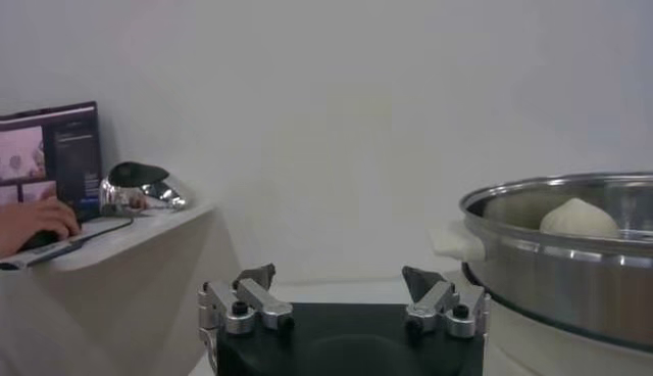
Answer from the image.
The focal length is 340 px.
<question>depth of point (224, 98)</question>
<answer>73.5cm.</answer>
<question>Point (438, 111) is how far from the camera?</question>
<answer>66.2cm.</answer>
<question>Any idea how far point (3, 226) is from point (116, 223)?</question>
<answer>15.8cm.</answer>
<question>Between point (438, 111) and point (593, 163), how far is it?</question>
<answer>30.0cm.</answer>
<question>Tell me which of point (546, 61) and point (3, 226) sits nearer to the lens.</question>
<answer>Point (3, 226).</answer>
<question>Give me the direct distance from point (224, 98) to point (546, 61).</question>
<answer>64.3cm.</answer>
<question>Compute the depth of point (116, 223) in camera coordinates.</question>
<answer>62.1cm.</answer>
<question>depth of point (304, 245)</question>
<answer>74.6cm.</answer>
